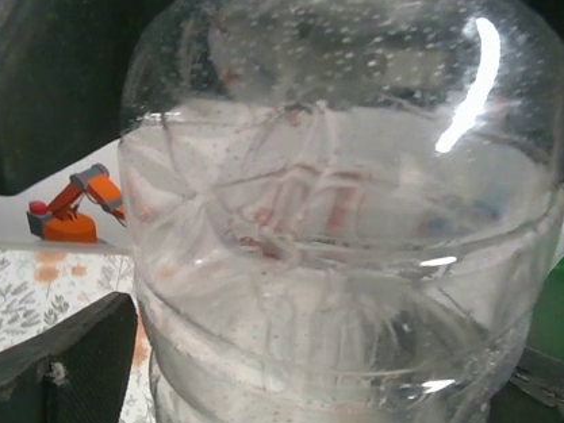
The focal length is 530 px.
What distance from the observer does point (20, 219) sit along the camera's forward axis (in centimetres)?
74.0

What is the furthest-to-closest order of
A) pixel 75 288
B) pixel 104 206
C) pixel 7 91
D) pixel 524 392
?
pixel 104 206, pixel 75 288, pixel 524 392, pixel 7 91

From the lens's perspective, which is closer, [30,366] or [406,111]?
[406,111]

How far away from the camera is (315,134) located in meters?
0.062

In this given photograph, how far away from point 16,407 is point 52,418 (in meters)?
0.014

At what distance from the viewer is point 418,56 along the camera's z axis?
63 millimetres

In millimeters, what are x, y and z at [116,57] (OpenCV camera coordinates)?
(-23, -22, 75)

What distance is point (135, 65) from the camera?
0.076 meters

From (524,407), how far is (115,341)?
0.092m

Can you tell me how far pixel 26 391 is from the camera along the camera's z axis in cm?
8.3

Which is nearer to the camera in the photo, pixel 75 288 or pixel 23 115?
pixel 23 115

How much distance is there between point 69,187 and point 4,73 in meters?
0.713

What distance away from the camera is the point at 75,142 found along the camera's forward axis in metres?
0.067

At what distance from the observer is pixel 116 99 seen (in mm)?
77

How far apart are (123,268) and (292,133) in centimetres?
65.0

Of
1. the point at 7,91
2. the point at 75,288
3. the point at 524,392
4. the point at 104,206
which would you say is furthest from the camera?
the point at 104,206

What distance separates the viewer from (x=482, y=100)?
64 millimetres

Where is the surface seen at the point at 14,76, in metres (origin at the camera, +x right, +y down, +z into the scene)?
(-0.027, -0.014, 0.053)

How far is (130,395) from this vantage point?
0.522m

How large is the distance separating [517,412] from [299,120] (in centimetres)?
5.7

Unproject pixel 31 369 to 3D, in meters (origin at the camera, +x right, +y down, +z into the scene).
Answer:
(-0.043, 0.027, 0.088)

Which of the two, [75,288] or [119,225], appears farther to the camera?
[119,225]
